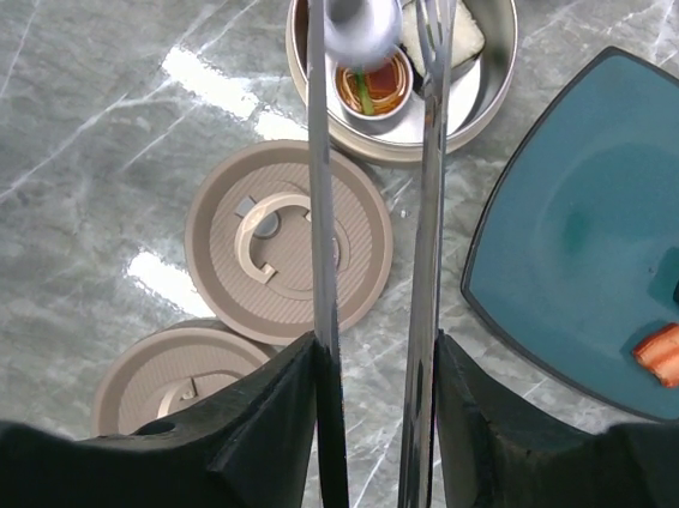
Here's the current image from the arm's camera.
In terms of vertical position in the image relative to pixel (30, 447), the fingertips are further up.
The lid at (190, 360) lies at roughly 268 mm from the camera.
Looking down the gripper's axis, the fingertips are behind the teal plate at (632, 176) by 151 mm.
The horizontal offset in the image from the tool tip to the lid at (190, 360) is 111 mm left.
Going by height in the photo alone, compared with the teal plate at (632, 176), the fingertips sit lower.
